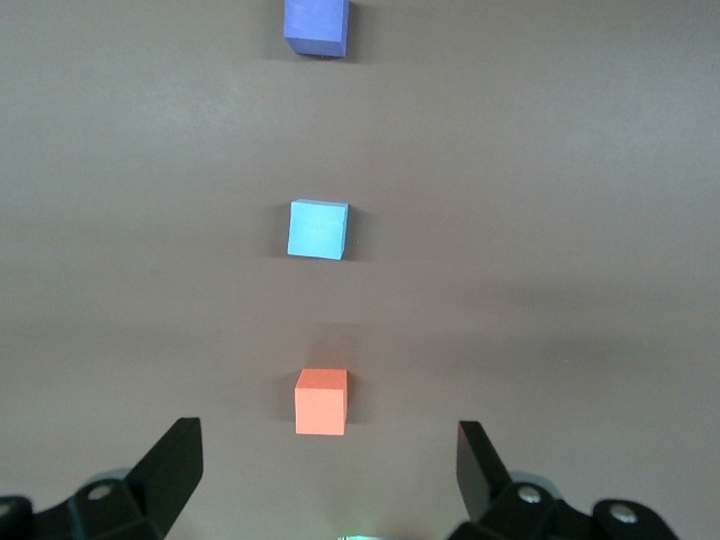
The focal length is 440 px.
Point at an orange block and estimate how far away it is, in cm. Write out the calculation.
Location: (321, 401)
Opposite edges: (319, 434), (322, 369)
Size in pixels = sqrt((322 - 319)^2 + (434 - 369)^2) = 65 px
Physical size ≈ 8.2 cm
Depth = focal length * physical size / size in pixels = 440 * 8.2 / 65 = 55.5 cm
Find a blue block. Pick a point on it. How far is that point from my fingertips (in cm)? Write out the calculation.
Where the fingertips would meet: at (334, 430), depth ≈ 16.4 cm
Blue block: at (317, 228), depth ≈ 48.9 cm
Forward = object depth - fingertip depth = 48.9 - 16.4 = 32.5 cm
Right of the fingertips ≈ -4.0 cm
Down from the fingertips ≈ -10.8 cm
Total distance = sqrt(forward^2 + right^2 + down^2) = sqrt(32.5^2 + (-4.0)^2 + (-10.8)^2) = 34.5 cm
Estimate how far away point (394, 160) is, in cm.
52.7
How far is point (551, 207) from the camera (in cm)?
53.4
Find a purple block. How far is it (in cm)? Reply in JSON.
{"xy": [316, 25], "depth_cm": 44.3}
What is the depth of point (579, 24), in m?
0.488
